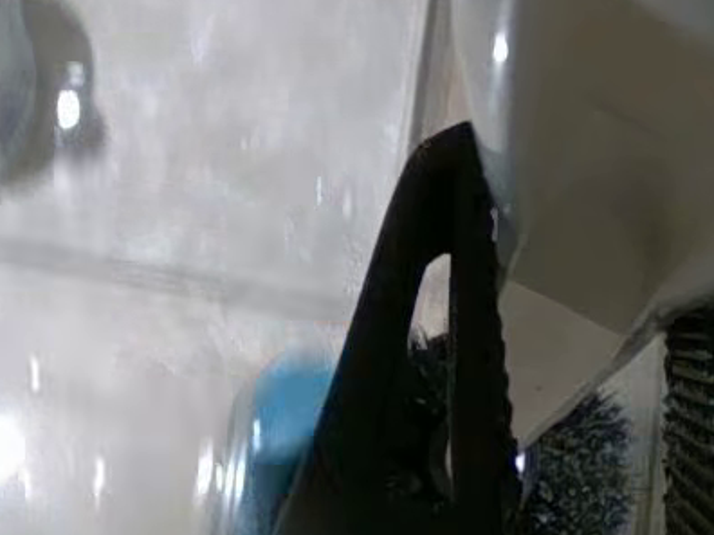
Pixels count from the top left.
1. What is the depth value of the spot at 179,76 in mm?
570 mm
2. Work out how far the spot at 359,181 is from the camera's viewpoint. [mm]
575 mm
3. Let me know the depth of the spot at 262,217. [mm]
565 mm
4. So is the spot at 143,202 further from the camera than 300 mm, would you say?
Yes
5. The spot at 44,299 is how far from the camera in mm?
541 mm
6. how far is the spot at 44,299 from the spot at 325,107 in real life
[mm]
161 mm
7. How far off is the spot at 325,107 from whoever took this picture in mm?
580 mm
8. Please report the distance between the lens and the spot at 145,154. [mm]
561 mm
